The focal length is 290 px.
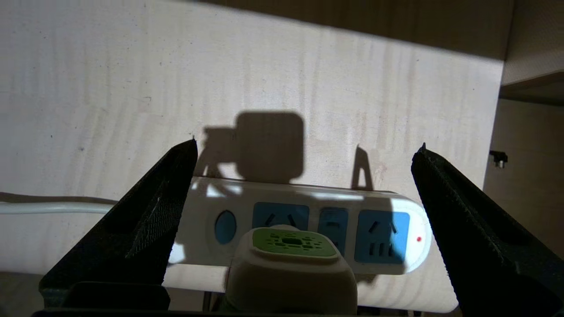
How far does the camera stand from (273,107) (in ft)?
0.709

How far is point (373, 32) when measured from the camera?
20.7 centimetres

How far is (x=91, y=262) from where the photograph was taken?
0.067 meters

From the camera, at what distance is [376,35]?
207 millimetres

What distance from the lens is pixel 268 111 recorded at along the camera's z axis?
8.53 inches

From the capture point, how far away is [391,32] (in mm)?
207

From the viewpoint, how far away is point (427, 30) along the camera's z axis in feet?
0.676

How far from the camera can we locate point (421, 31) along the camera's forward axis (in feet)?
0.676
